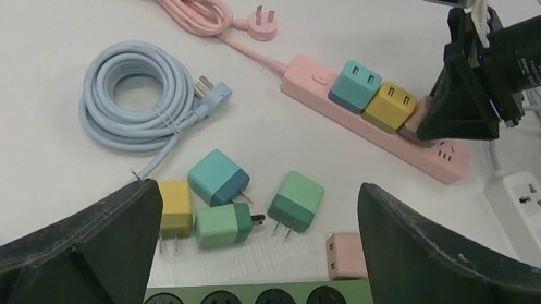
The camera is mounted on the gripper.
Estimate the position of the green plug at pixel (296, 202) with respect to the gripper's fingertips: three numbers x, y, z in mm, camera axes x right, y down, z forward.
(28, 41, 250)
